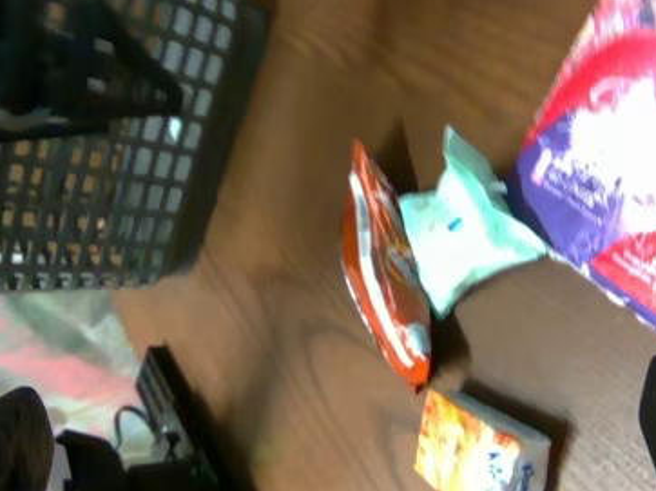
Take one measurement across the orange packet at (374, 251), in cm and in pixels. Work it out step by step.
True span ≈ 15.9 cm
Endpoints: (351, 171), (415, 390)
Span in the image = sqrt((415 - 351)^2 + (390 - 171)^2) = 228 px
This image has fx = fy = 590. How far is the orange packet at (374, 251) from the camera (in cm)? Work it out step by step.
Distance from the camera = focal length * true span / span in the image = 590 * 15.9 / 228 = 41.1 cm
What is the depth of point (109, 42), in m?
0.30
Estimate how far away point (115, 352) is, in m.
1.15
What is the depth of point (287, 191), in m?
0.55
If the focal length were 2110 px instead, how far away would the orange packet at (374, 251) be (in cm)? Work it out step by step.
Distance from the camera = focal length * true span / span in the image = 2110 * 15.9 / 228 = 147.1 cm
